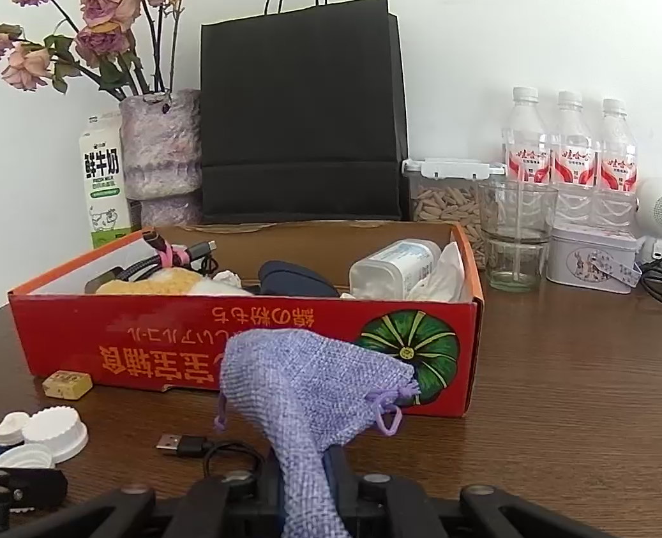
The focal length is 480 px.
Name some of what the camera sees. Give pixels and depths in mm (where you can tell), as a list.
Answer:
- tin (592, 260): 474 mm
- purple drawstring pouch (305, 387)
- glass (516, 240)

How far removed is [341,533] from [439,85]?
0.62 metres

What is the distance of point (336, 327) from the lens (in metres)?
0.25

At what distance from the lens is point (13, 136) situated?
0.80 metres

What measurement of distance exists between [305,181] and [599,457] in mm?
445

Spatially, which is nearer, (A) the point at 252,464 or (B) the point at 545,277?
(A) the point at 252,464

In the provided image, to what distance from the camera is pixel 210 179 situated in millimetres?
599

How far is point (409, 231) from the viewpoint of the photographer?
0.46 meters

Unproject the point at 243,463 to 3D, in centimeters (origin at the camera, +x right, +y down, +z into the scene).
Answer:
(-4.4, 9.7, 22.2)

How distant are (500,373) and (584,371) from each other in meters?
0.07

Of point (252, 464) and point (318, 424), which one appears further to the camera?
point (252, 464)

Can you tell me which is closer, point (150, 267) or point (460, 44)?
point (150, 267)

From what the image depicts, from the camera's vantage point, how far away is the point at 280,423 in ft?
0.39

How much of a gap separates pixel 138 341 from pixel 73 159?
0.66 meters

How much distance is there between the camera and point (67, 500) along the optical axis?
18.7cm

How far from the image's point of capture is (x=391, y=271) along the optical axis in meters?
0.33

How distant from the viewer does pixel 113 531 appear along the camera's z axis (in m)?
0.06

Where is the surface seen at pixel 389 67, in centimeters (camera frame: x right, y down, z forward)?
(6.6, -22.7, 49.5)
